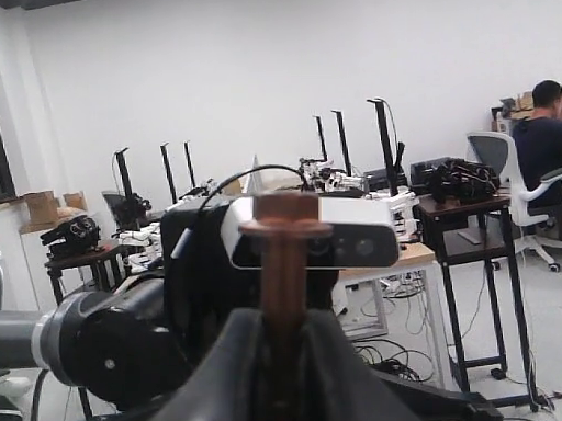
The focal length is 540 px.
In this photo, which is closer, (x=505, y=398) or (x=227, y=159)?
(x=505, y=398)

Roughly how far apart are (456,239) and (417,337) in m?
0.926

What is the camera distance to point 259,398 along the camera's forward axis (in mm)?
111

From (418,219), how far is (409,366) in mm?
856

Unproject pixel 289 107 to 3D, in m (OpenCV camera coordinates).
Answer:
(0.075, -0.939, 4.909)

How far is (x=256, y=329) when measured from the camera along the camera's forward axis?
0.105m

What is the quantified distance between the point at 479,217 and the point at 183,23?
3.631 m

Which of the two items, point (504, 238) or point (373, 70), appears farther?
point (373, 70)

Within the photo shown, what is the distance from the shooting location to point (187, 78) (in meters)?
4.969

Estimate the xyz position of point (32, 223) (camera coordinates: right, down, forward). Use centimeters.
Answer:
(-210.0, 10.5, 460.6)

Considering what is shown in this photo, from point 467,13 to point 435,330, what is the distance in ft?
11.523

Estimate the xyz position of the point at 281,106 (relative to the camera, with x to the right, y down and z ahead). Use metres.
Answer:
(0.005, -0.950, 4.915)

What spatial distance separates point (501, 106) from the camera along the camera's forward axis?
185.55 inches

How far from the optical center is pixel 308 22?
4.784 meters

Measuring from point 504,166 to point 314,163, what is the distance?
174.7cm

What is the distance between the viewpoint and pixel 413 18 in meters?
4.690

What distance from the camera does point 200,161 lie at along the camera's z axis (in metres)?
5.061

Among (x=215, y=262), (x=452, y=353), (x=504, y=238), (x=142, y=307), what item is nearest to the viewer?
(x=215, y=262)

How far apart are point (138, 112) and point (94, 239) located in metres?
2.623

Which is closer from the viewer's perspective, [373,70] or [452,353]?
[452,353]

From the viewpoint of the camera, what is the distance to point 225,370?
0.295 ft

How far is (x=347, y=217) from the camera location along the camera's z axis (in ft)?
0.701

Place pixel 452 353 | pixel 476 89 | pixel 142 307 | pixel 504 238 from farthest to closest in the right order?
pixel 476 89 → pixel 452 353 → pixel 504 238 → pixel 142 307
